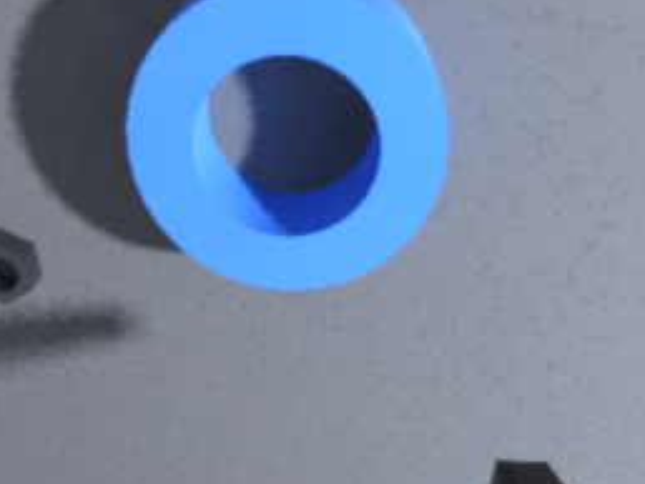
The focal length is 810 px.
### Give me the range from the camera to the point at (616, 226).
16.8 cm.

### Hey, which is nearer the camera, the point at (84, 405) or the point at (8, 111)?
The point at (8, 111).

### What is the Euclidean distance between the point at (84, 405) and the point at (616, 226)?
12.6 cm.

### Is the point at (598, 297) in excess of 10 cm from the lens? (yes/no)
Yes.

### What's the camera depth reading for the point at (86, 63)?
15.4 cm.

### Tell me the distance between the point at (598, 297) and the point at (8, 111).
12.5 cm.

### At what distance from the camera does the point at (282, 236) appear?
14.9 cm.

### Find the distance between the point at (86, 63) and the point at (282, 236).
4.8 cm.

